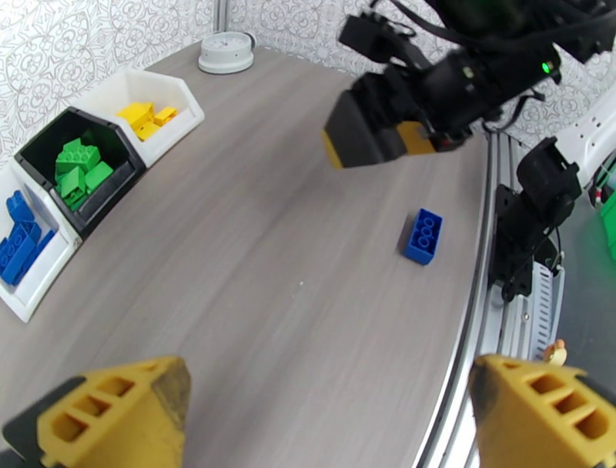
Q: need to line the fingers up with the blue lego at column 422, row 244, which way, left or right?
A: Right
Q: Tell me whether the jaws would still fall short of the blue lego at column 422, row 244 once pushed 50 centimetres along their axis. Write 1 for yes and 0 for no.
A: 0
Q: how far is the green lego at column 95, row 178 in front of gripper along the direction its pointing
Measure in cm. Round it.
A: 24 centimetres
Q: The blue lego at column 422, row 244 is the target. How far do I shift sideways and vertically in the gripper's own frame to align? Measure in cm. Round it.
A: 11 centimetres to the right, 10 centimetres down
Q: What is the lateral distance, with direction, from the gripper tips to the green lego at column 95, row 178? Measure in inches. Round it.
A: 11 inches to the left
